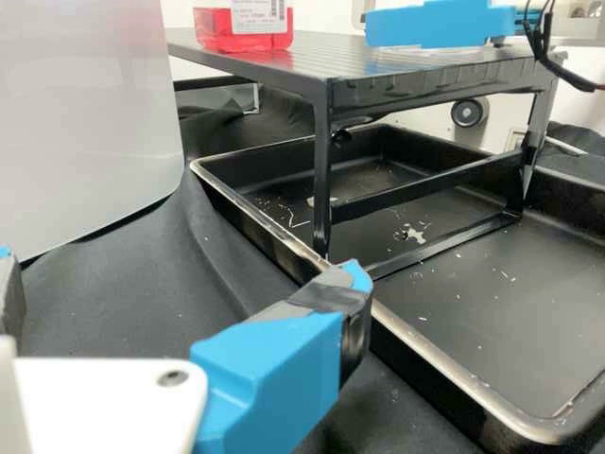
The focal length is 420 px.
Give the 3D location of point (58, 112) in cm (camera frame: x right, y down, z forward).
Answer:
(-19.0, -9.1, 33.6)

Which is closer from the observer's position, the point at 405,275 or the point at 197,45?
the point at 405,275

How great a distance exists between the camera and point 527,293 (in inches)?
12.46

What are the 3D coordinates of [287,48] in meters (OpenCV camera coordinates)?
(-0.012, -0.167, 0.394)

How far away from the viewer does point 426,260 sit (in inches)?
14.00

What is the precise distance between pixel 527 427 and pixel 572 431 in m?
0.015

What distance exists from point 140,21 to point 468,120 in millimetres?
396

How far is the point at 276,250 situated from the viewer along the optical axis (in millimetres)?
334

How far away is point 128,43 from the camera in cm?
36.6

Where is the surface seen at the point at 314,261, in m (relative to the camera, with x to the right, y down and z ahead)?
(0.010, 0.023, 0.289)

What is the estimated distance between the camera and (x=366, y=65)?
28.7 cm

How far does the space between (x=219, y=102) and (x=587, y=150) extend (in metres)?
0.627

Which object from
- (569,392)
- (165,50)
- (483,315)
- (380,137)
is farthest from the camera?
(380,137)

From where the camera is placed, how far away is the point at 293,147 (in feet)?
1.650

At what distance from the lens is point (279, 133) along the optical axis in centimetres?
70.4

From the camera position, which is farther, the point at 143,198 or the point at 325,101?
the point at 143,198

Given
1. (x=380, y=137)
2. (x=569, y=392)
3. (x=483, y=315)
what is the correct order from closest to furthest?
(x=569, y=392), (x=483, y=315), (x=380, y=137)

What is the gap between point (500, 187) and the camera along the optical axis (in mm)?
448

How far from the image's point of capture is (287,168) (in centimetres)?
50.8

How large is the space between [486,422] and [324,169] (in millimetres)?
156

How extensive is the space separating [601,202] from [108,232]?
44.3cm

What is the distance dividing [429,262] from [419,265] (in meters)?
0.011

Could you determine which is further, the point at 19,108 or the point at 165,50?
the point at 165,50
